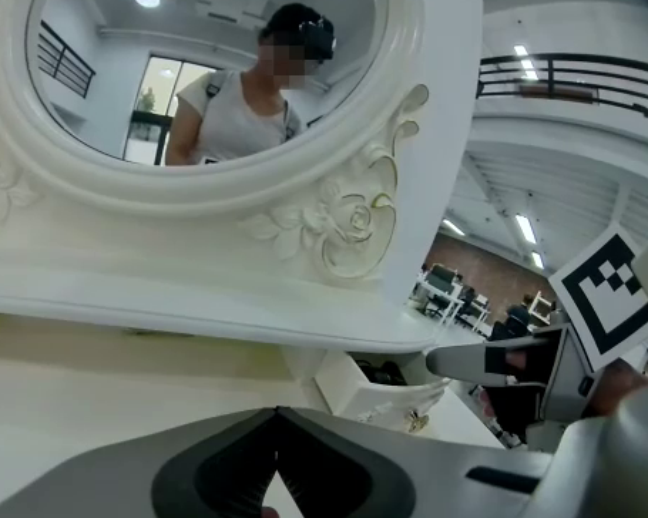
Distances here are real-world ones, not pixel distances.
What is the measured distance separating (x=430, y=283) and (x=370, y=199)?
4378 millimetres

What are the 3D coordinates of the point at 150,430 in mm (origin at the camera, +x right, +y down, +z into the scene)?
(-127, 127, 96)

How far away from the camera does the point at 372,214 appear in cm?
31.0

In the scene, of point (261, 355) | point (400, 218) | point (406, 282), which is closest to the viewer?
point (261, 355)

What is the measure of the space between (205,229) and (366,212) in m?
0.20

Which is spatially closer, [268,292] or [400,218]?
[268,292]

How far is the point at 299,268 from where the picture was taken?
280mm

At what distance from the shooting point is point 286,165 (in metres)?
0.22

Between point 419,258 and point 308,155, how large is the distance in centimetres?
34.0

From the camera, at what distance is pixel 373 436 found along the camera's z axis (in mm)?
69

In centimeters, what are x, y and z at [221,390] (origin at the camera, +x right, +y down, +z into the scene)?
(-9.6, 12.7, 16.7)

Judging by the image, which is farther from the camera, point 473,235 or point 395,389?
point 473,235

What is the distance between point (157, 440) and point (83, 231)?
228mm

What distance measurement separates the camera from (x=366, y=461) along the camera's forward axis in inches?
2.03

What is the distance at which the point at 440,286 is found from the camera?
407.3 cm

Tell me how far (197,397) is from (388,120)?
0.39 meters

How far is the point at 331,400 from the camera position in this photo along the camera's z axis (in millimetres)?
187

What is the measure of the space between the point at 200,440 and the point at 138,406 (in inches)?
5.10

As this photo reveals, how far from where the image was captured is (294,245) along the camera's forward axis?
0.877 feet

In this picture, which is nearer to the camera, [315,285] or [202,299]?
[202,299]

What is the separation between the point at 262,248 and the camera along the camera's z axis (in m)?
0.25

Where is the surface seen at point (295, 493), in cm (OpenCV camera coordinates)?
(-0.7, 11.0, 6.6)

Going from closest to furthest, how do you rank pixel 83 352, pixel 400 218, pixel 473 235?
pixel 83 352 < pixel 400 218 < pixel 473 235
